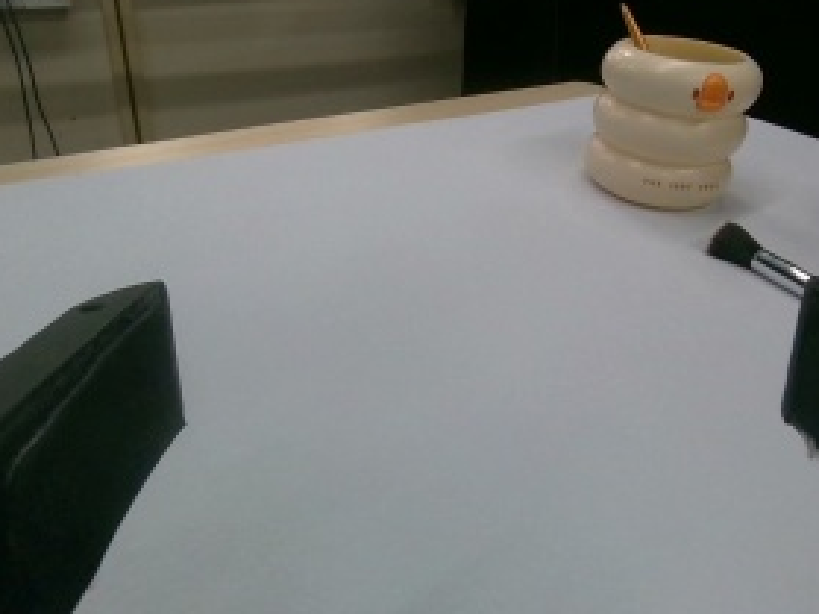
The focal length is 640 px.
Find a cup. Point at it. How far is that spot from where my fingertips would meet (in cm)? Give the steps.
Where the fingertips would meet: pixel (471, 304), depth ≈ 11.4 cm
Cup: pixel (682, 86), depth ≈ 38.9 cm
Ahead = object depth − fingertip depth = 38.9 − 11.4 = 27.5 cm
Right of the fingertips ≈ 15.3 cm
Down from the fingertips ≈ -11.5 cm
Straight-line distance = √(ahead² + right² + down²) = √(27.5² + 15.3² + (-11.5)²) = 33.5 cm
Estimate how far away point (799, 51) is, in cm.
102.2
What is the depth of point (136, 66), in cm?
142.8
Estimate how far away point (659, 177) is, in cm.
42.0
